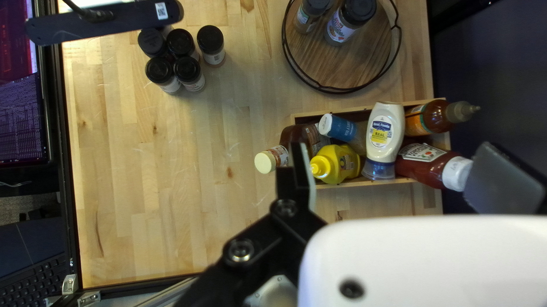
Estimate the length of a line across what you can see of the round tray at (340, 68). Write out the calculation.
Physical span ≈ 25.3 cm
Opposite edges: (282, 46), (400, 46)
Apparent span = 400 - 282 = 118 px
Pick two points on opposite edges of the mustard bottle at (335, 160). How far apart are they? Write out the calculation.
Physical span ≈ 7.0 cm
Opposite edges: (335, 144), (335, 183)
Apparent span = 183 - 144 = 39 px
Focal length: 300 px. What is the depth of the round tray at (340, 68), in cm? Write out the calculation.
Depth = focal length · physical span / apparent span = 300 · 25.3 / 118 = 64.3 cm
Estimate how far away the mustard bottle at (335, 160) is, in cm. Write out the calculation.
Depth = focal length · physical span / apparent span = 300 · 7.0 / 39 = 53.8 cm
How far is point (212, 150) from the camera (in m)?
0.61
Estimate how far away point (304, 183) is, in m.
0.13
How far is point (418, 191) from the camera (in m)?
0.66
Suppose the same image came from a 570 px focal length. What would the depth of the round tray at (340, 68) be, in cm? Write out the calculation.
Depth = focal length · physical span / apparent span = 570 · 25.3 / 118 = 122.2 cm
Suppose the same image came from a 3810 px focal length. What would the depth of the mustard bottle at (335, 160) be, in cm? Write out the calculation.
Depth = focal length · physical span / apparent span = 3810 · 7.0 / 39 = 683.8 cm
